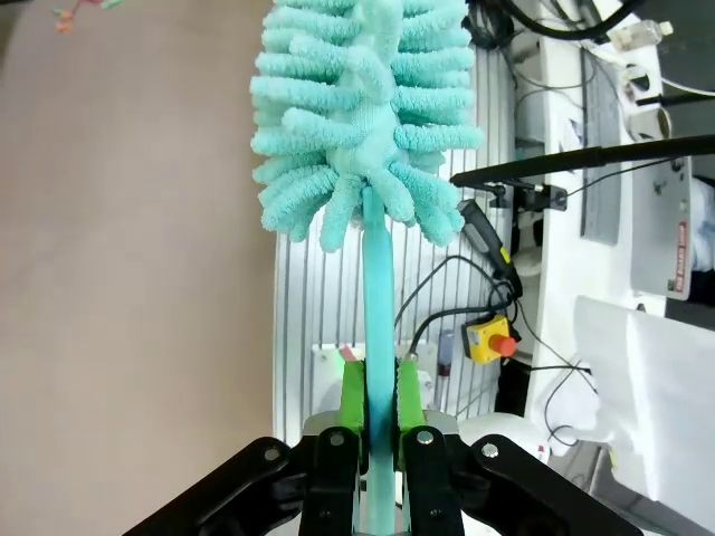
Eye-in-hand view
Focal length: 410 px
(1) How far does the camera sit from the point at (x=404, y=290)? [cm] No need to be exact.
Solution: Approx. 72 cm.
(2) Please tell me the depth of the point at (x=123, y=504) as seen from the camera. [cm] No need to be exact.
Solution: Approx. 42 cm.
(3) From where the camera stands, is the point at (x=231, y=47) or the point at (x=426, y=136) closer?
Solution: The point at (x=426, y=136).
(4) How far back from the lens is the point at (x=552, y=353)? [cm] No need to be exact.
Solution: Approx. 74 cm.
